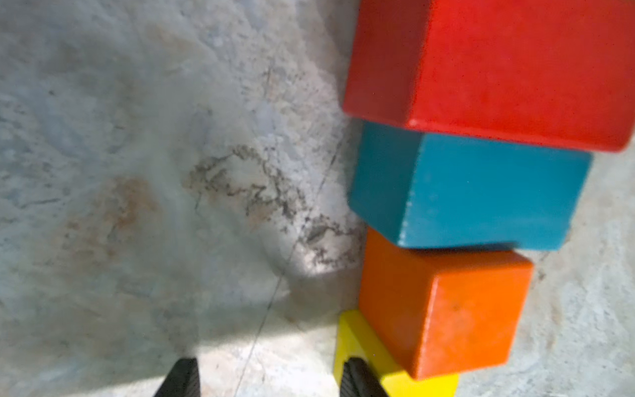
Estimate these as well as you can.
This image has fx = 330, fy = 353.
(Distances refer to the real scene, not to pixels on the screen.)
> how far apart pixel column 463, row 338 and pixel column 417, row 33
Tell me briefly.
~6.7 cm
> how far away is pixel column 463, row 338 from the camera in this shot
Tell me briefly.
8.9 cm.
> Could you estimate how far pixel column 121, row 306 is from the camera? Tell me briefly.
Around 8.5 cm.
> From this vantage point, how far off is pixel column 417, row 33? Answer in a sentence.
I'd estimate 6.3 cm.
